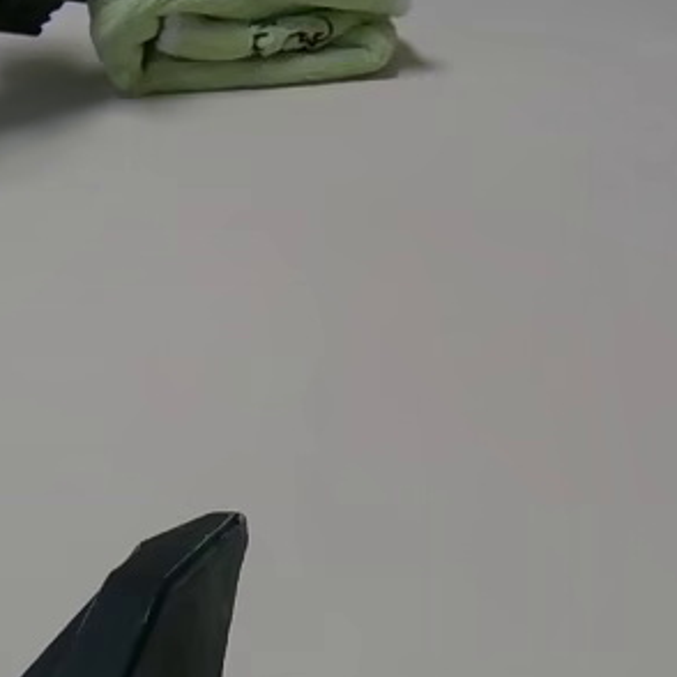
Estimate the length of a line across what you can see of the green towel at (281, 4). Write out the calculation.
Actual size ~ 15.8 cm
Edge pixels: (90, 4), (406, 4)
Size in the image = 406 - 90 = 316 px
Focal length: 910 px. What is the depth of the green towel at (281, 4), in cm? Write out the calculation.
Distance = focal length * actual size / size in the image = 910 * 15.8 / 316 = 45.5 cm
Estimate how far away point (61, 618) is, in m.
0.209
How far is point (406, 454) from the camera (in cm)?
25.3
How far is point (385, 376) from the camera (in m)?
0.279
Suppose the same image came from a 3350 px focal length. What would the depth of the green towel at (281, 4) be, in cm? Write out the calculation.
Distance = focal length * actual size / size in the image = 3350 * 15.8 / 316 = 167.5 cm
